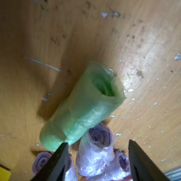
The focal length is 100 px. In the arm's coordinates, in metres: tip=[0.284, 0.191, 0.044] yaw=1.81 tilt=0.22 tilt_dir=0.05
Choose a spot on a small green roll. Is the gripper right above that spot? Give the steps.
Small green roll: at (82, 106)
Going straight down, the gripper lands at: (98, 113)
Gap right in the image ≈ -0.012 m
Gap up in the image ≈ 0.041 m
Image right, in the arm's axes = (cos(yaw), sin(yaw)) = (cos(1.81), sin(1.81)) = (-0.237, 0.972)
Image up, in the arm's axes = (-sin(yaw), cos(yaw)) = (-0.972, -0.237)
Move = gap right * image right + gap up * image up = -0.012 * (-0.237, 0.972) + 0.041 * (-0.972, -0.237) = (-0.037, -0.021) m
Goal = tip + move = (0.284, 0.191) + (-0.037, -0.021) = (0.247, 0.170) m
Distance to move = sqrt((-0.037)^2 + (-0.021)^2) = 0.043 m
Lined up (within 0.02 m)? 0.043 >= 0.02, so no
